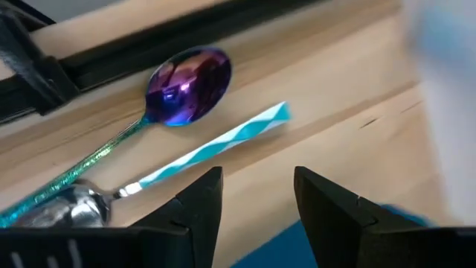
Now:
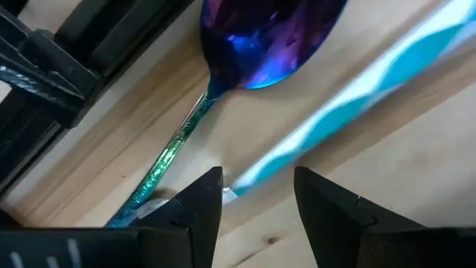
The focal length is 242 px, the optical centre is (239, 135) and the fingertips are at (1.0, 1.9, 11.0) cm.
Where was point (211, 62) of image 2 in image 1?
[148, 105]
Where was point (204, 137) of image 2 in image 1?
[129, 147]
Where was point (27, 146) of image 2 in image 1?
out of view
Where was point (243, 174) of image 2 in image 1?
[149, 174]
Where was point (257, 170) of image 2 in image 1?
[159, 172]
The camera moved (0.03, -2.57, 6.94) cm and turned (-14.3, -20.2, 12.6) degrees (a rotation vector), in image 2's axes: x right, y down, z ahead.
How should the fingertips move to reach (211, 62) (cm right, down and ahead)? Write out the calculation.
Same point in image 1: (148, 105)
Lens distortion: small
With the camera's turn undone = (148, 105) rotated by (14.3, 20.2, -12.6) degrees = (224, 56)
Disparity in x = 224 - 211 = 13 px
Pixels from centre = 224 - 239 = -15 px
Depth = (focal length · move right - pixels from centre · move ahead) / disparity = (242 · 0.03 - (-15) · 6.94) / 13 = (7.26 - (-104.1)) / 13 = 111.36 / 13 = 8.6 cm
Right of the camera = (x - centre x) · depth / focal length = (211 - 239) · 8.6 / 242 = -1.0 cm
Down from the camera = (y - centre y) · depth / focal length = (62 - 135) · 8.6 / 242 = -2.6 cm
From the fingertips = (right, down, depth) - fingertips = (-1.0, -2.6, 8.6) - (1.0, 1.9, 11.0) = (-2.0, -4.5, -2.4) cm
Between the fingers? no
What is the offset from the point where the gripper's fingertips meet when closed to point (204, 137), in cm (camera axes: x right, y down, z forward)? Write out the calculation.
Same point in image 1: (129, 147)
Lens distortion: small
With the camera's turn undone = (129, 147) rotated by (14.3, 20.2, -12.6) degrees = (219, 101)
Disparity in y = 101 - 137 = -36 px
Pixels from centre = 101 - 135 = -34 px
Depth = (focal length · move down - pixels from centre · move ahead) / disparity = (242 · (-2.57) - (-34) · 6.94) / (-36) = (-621.94 - (-235.96)) / (-36) = -385.98 / (-36) = 10.7 cm
Right of the camera = (x - centre x) · depth / focal length = (204 - 239) · 10.7 / 242 = -1.5 cm
Down from the camera = (y - centre y) · depth / focal length = (137 - 135) · 10.7 / 242 = 0.1 cm
From the fingertips = (right, down, depth) - fingertips = (-1.5, 0.1, 10.7) - (1.0, 1.9, 11.0) = (-2.5, -1.8, -0.3) cm
Between the fingers? no
